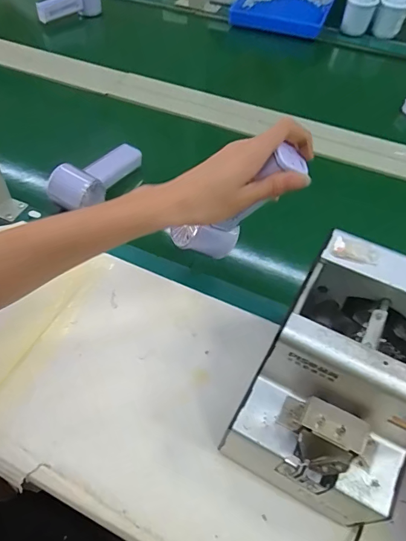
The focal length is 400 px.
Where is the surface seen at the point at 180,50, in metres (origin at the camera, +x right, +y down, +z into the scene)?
(-0.067, -0.559, 1.106)

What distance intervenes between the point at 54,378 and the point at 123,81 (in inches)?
24.23

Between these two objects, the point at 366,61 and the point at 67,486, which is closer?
the point at 67,486

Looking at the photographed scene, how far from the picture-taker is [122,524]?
317 millimetres

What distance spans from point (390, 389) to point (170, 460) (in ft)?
0.658

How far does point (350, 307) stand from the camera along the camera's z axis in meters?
0.363

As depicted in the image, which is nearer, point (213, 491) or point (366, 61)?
point (213, 491)

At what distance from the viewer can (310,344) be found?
28.3cm

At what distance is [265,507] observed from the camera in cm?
33.6

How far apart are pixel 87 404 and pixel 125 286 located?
5.95 inches

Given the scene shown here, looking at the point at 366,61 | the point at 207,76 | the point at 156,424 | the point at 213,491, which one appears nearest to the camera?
the point at 213,491

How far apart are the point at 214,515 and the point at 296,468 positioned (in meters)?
0.095

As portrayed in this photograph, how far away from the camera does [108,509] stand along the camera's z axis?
0.321 metres

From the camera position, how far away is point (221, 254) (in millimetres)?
469

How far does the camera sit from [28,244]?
0.323 m

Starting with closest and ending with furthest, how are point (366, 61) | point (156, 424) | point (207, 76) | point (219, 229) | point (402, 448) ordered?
point (402, 448), point (156, 424), point (219, 229), point (366, 61), point (207, 76)

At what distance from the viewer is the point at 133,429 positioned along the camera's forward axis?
1.219ft

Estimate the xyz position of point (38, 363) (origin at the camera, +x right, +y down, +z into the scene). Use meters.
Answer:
(-0.177, 0.101, 0.403)

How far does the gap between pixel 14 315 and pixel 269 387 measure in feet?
0.955

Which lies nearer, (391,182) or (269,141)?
(269,141)

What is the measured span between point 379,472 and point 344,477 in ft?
0.087

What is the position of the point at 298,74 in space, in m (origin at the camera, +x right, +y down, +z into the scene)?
(0.222, -0.463, 1.063)

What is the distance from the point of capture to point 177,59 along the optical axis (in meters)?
1.126
